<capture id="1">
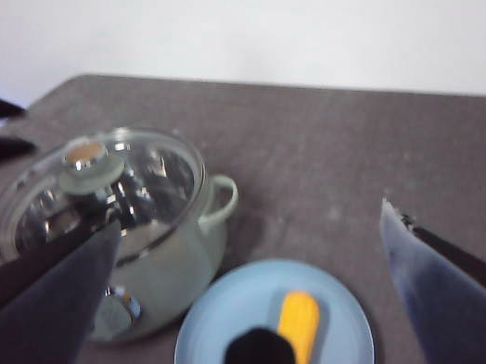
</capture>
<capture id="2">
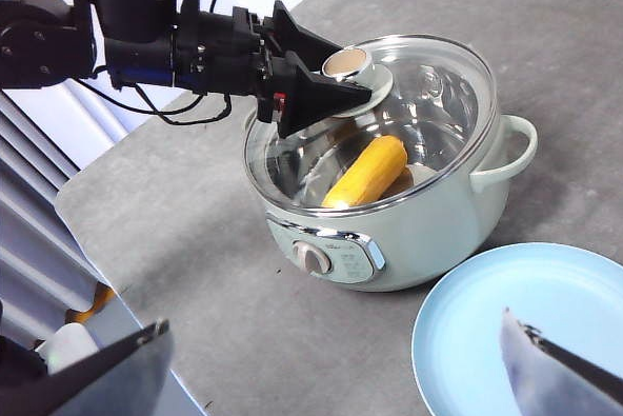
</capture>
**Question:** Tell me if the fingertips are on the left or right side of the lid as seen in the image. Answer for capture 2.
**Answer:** Left

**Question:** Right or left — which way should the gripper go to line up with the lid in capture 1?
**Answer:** Left

